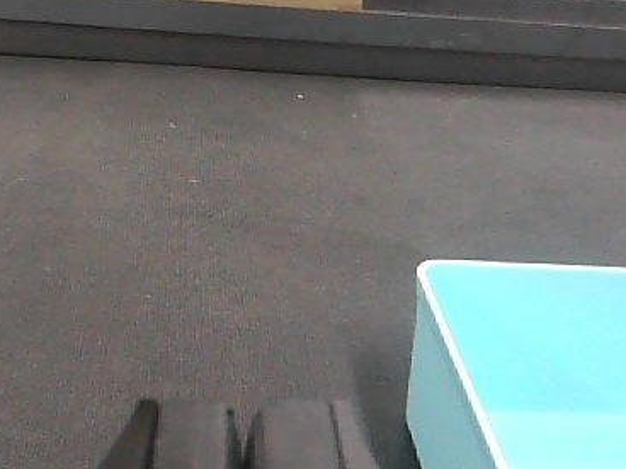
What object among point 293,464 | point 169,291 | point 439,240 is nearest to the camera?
point 293,464

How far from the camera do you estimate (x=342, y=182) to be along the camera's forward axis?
29.63 inches

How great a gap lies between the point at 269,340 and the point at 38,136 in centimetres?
34.4

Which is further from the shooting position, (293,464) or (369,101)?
(369,101)

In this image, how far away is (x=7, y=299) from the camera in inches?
21.40

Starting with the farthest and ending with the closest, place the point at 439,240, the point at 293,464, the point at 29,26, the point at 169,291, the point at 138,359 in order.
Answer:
the point at 29,26
the point at 439,240
the point at 169,291
the point at 138,359
the point at 293,464

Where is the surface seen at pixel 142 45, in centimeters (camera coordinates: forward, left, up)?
(92.7, 19.2, 21.3)

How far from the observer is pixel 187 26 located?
91.8cm

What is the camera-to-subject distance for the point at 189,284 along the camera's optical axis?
586 mm

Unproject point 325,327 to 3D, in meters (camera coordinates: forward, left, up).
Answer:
(0.567, -0.008, -0.062)

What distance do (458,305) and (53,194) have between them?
1.159 ft

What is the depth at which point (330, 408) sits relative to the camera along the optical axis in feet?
0.332

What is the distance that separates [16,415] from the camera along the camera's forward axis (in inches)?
17.97

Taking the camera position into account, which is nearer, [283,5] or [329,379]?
[329,379]

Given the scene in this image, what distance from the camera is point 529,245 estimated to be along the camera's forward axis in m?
0.700

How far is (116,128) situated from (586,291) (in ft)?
1.557

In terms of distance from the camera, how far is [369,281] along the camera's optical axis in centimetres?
62.3

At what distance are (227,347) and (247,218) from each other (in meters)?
0.165

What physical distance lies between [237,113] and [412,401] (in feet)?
1.497

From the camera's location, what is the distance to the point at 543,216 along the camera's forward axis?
0.746 m

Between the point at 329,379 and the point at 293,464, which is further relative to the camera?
the point at 329,379

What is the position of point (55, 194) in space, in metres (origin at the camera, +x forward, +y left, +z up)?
(0.667, 0.209, 0.032)

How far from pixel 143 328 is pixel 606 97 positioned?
2.296ft
